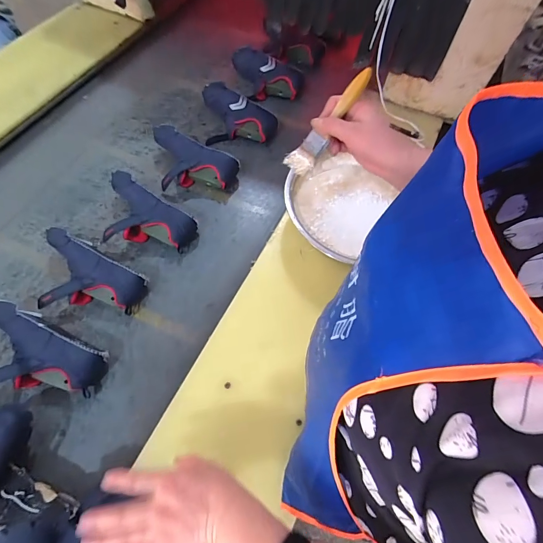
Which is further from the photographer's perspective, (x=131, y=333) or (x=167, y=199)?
(x=167, y=199)

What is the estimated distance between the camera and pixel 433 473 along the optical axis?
17.0 cm

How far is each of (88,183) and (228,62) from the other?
0.687 m

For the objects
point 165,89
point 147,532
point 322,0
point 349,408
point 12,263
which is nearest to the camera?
point 349,408

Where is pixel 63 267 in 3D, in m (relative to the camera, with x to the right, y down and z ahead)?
(-0.476, -0.008, 0.769)

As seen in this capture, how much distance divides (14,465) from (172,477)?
13.42 inches

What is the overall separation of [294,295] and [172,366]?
28.0 cm

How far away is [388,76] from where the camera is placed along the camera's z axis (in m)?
0.961

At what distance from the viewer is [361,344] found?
0.261 meters

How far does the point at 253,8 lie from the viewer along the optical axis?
1.178m

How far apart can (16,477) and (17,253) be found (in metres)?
0.480

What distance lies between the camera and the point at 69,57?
1132 mm

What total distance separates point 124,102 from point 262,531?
3.750 feet

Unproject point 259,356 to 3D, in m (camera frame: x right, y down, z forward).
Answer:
(-0.023, 0.163, 0.643)

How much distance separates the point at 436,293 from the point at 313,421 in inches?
10.20

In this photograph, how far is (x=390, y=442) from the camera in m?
0.201

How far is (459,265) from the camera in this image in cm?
18.1

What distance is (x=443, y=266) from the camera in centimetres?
19.2

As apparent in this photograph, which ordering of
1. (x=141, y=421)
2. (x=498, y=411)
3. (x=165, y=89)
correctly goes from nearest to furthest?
(x=498, y=411)
(x=141, y=421)
(x=165, y=89)

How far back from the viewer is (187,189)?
0.896m

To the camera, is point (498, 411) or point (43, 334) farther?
point (43, 334)

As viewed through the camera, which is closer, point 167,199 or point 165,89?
point 167,199

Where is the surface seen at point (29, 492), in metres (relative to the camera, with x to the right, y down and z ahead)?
(-0.371, 0.339, 0.515)
